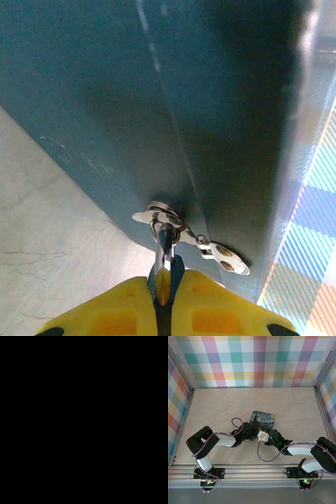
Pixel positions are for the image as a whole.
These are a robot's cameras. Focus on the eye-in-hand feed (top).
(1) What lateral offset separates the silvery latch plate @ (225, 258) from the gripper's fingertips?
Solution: right by 2 centimetres
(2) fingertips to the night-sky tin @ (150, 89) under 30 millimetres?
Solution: no
